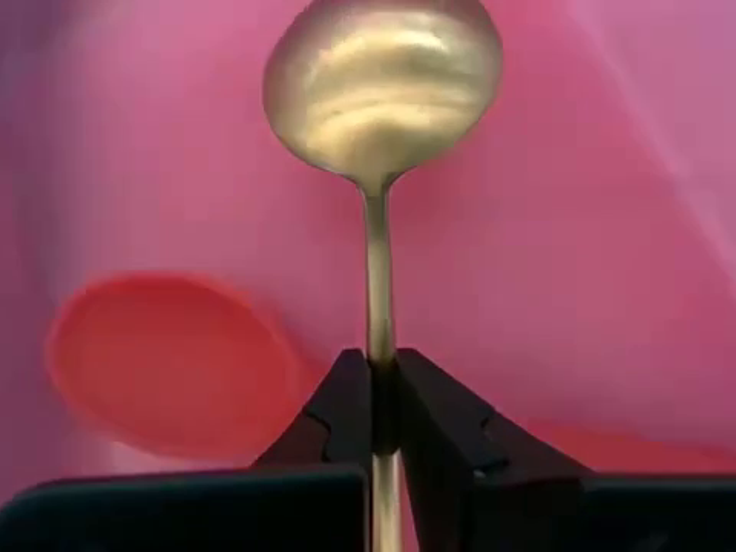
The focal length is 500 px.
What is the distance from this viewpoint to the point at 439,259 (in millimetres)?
147

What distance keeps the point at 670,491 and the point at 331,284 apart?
0.119m

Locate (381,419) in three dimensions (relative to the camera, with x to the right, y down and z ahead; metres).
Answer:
(0.002, 0.021, 0.073)

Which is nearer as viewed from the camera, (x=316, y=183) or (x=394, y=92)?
(x=394, y=92)

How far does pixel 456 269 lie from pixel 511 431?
8.0 centimetres

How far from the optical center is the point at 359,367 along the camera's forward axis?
9.4 cm

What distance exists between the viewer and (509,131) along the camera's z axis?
0.490 ft

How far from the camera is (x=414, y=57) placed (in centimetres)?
11.0

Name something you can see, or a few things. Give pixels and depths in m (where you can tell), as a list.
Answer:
- red utensil (170, 365)
- metal spoon (381, 83): 0.110 m

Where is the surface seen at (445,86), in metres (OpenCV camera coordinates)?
(0.017, -0.042, 0.112)

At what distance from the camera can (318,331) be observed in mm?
148

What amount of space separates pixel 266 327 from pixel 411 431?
0.076 m

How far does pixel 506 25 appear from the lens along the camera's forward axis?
0.504 ft

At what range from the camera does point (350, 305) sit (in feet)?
0.491

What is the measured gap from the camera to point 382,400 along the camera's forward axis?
3.12 inches

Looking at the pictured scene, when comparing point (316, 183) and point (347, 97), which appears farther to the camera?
point (316, 183)

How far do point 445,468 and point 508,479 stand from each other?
0.042 ft

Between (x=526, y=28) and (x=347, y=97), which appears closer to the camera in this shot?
(x=347, y=97)
